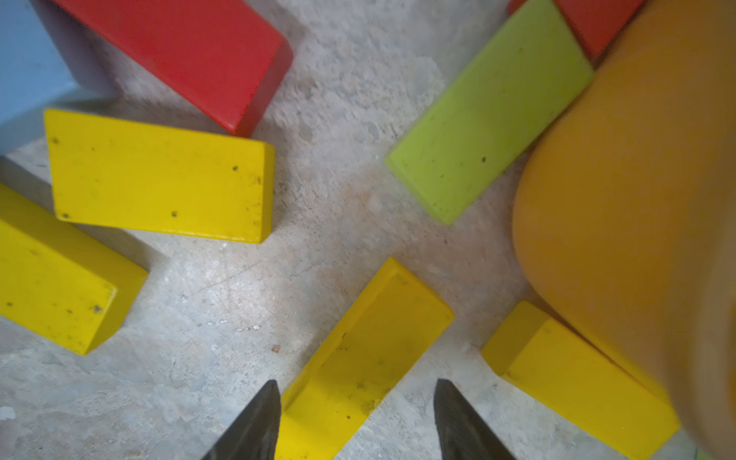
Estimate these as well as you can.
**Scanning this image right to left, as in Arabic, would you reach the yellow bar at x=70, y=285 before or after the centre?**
After

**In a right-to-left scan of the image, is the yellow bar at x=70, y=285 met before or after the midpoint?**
After

